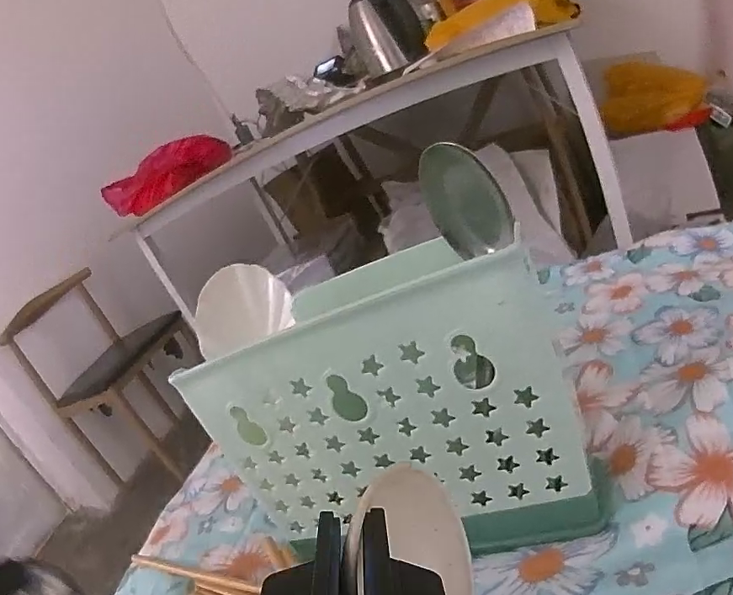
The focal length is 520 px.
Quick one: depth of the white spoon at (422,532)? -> 0.12 m
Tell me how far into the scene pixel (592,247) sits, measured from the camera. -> 1.34 m
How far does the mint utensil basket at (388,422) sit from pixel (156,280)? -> 1.90 m
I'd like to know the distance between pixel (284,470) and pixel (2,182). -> 1.78 m
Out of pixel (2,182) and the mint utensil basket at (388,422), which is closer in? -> the mint utensil basket at (388,422)
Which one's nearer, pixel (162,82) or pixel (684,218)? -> pixel (684,218)
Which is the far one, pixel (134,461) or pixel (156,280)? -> pixel (156,280)
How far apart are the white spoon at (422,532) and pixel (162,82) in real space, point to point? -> 2.54 m
